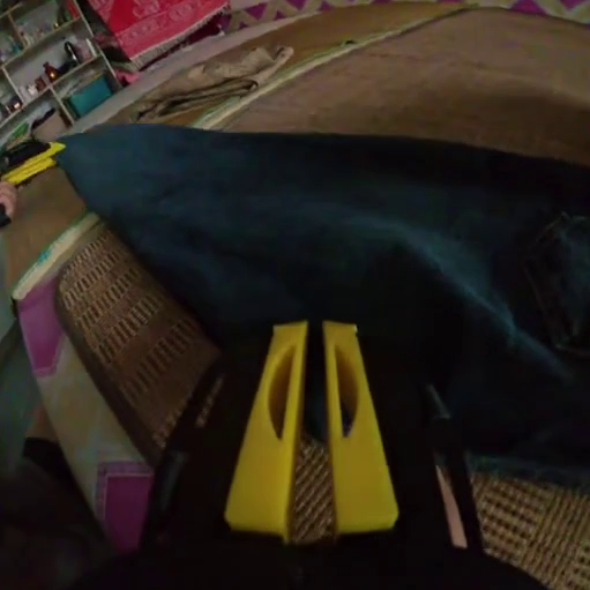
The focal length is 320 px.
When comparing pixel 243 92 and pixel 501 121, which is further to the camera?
pixel 243 92

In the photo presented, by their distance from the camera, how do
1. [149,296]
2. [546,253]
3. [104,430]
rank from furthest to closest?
[149,296], [104,430], [546,253]

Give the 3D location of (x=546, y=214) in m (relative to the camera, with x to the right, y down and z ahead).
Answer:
(0.217, -0.076, 0.231)

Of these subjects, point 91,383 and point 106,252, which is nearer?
point 91,383

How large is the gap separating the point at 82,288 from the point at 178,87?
2.181ft

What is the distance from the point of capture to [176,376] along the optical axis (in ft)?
0.90

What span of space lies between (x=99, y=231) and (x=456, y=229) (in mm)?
543

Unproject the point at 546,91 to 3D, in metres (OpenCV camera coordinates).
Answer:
(0.436, -0.379, 0.417)

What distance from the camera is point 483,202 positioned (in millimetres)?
265

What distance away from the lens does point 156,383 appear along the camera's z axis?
0.910ft

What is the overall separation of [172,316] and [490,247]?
0.30 m

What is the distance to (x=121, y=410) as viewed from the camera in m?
0.28

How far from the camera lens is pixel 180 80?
2.737 feet

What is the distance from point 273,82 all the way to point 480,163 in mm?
627

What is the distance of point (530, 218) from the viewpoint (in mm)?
234

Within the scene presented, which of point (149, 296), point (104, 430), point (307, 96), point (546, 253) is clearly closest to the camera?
point (546, 253)

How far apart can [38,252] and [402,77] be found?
82.6 cm

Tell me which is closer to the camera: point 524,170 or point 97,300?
point 524,170

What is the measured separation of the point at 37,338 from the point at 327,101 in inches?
24.85

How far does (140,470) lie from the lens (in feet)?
0.77

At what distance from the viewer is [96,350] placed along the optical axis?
33.7 centimetres

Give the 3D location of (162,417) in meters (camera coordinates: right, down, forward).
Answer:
(-0.114, 0.101, 0.253)

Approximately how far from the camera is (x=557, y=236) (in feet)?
0.69
